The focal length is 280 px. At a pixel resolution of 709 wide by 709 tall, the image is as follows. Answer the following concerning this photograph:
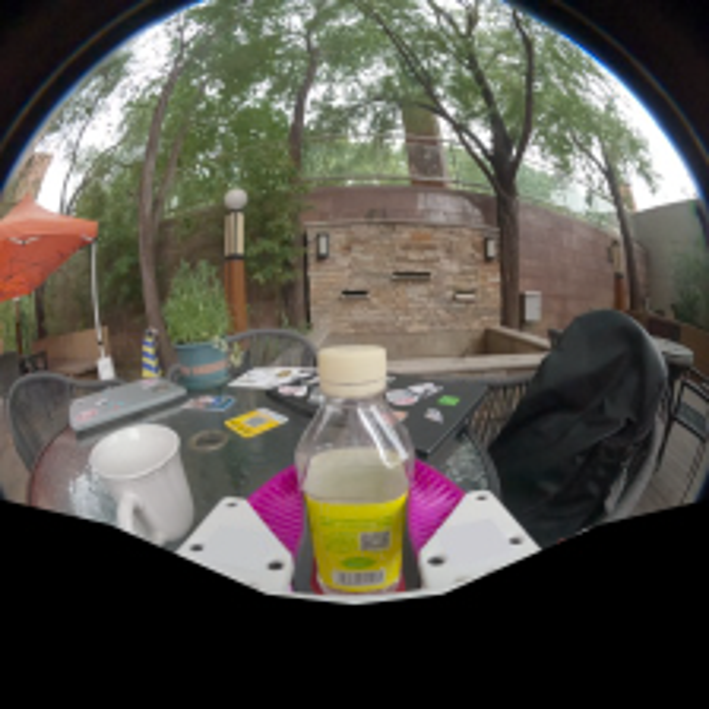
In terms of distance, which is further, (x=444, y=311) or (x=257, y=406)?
(x=444, y=311)

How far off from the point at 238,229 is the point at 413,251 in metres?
2.069

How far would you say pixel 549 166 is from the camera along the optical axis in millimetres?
2799

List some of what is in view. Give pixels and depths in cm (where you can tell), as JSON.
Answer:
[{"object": "blue bowl", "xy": [200, 362], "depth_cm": 59.8}, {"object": "dark table", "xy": [238, 444], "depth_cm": 37.9}, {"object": "clear plastic bottle", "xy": [356, 476]}, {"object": "white mug", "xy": [134, 476]}, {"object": "black bag", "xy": [587, 413], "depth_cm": 26.6}, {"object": "brick wall", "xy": [397, 270], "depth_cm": 330.0}]

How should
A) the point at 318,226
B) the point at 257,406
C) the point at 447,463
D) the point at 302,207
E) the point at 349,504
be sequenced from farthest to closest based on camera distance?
the point at 318,226
the point at 302,207
the point at 257,406
the point at 447,463
the point at 349,504

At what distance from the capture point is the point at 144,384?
1.853 ft

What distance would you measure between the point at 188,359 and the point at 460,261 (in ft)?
11.209

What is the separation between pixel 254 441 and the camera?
39.2 cm

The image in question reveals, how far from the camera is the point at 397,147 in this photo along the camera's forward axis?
2976mm

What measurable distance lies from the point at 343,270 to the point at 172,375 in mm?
2741

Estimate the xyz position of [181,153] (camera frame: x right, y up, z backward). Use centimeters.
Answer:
(-233.4, 267.1, -232.4)

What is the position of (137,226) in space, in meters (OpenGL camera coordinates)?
(-2.537, 1.470, -2.144)

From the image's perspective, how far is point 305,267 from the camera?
3.286 metres

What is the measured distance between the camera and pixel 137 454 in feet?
0.659

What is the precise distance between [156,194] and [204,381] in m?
3.545

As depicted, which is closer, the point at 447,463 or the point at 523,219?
the point at 447,463

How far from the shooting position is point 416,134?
2.910 metres

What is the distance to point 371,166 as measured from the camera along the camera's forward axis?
3.052m
